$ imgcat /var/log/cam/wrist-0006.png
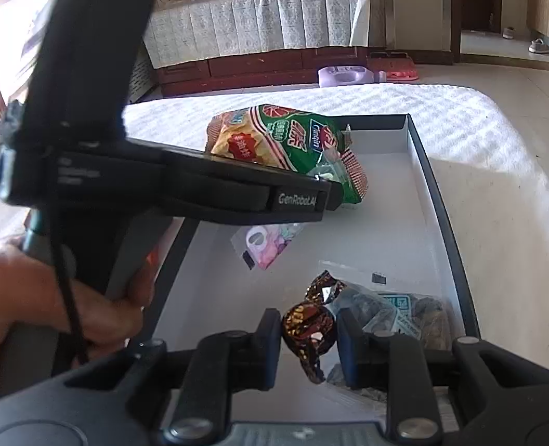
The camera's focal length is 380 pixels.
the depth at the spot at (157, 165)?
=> 128 mm.
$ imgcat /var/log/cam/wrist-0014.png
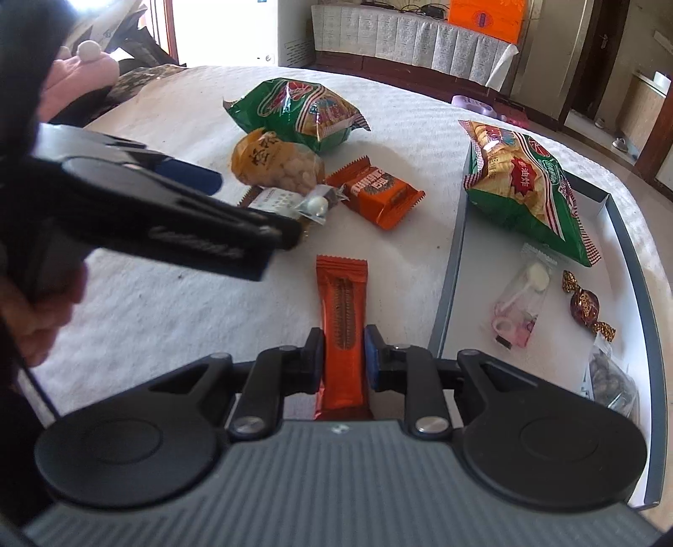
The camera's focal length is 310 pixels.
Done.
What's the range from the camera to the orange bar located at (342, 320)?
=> 139 mm.
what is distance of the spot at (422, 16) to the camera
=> 1446 mm.
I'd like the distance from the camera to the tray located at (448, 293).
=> 162 mm.
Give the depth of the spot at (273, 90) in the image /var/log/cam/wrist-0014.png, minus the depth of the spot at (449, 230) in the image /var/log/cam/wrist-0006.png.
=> 48 mm.
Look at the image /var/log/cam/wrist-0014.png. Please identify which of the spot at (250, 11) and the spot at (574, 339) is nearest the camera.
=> The spot at (574, 339).
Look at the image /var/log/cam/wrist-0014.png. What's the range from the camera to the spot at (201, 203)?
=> 116 mm.
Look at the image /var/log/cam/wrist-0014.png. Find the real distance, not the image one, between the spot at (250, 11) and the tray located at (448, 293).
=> 2098 mm.
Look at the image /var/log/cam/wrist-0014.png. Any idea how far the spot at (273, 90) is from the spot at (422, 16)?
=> 1861 mm.
